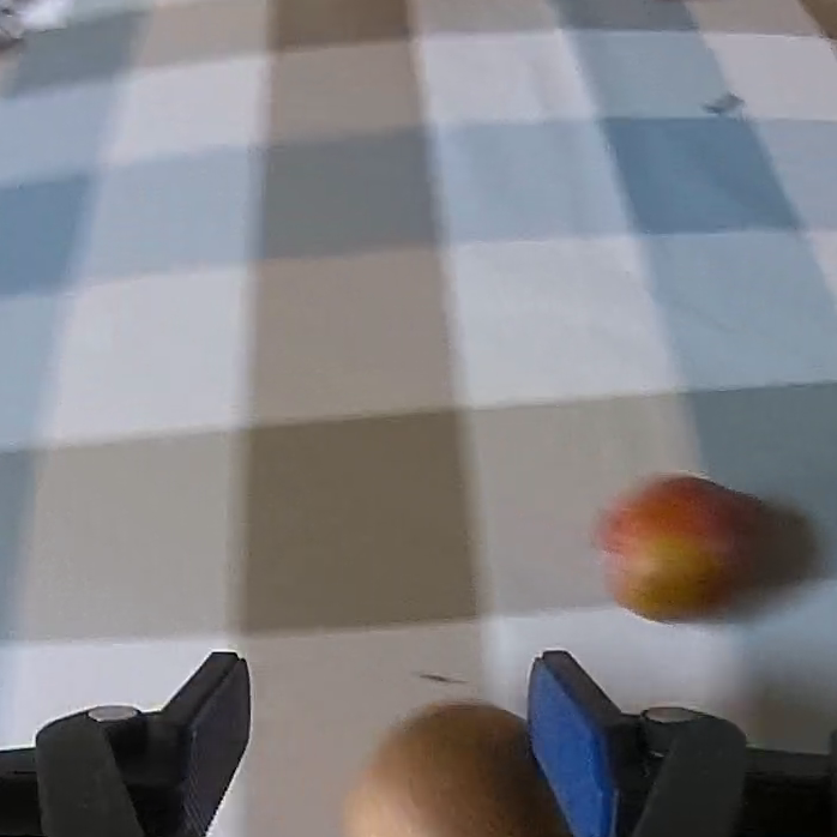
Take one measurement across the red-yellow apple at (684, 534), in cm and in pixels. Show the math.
Physical size ≈ 3.6 cm
Edges: (653, 620), (706, 479)
Size in the image = √((706 − 653)² + (620 − 479)²) = 151 px
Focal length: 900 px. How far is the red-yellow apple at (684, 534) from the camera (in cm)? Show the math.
Depth = focal length × physical size ÷ size in the image = 900 × 3.6 ÷ 151 = 21.5 cm
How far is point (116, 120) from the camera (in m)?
0.34
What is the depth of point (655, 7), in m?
0.36
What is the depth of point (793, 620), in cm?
21.7
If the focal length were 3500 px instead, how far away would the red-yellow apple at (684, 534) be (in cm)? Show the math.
Depth = focal length × physical size ÷ size in the image = 3500 × 3.6 ÷ 151 = 83.4 cm
